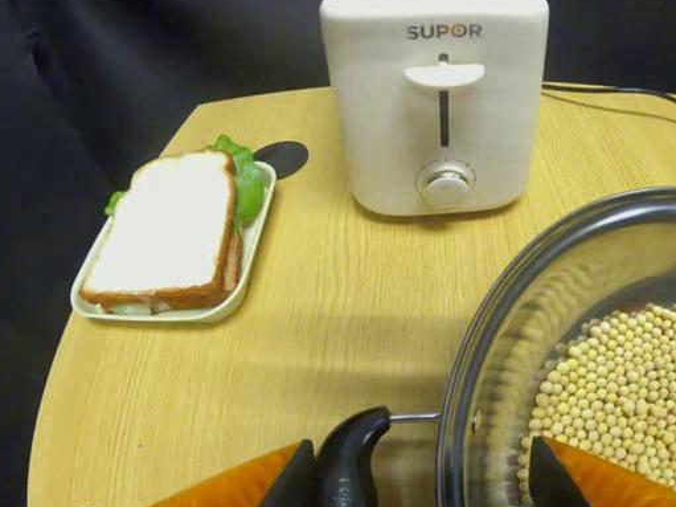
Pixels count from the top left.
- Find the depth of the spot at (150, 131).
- around 21.2 inches
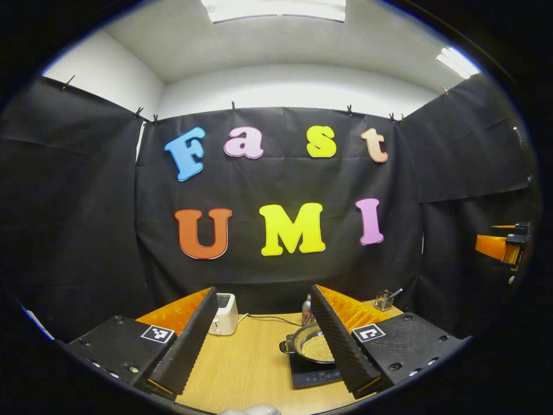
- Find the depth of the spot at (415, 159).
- around 36.3 inches
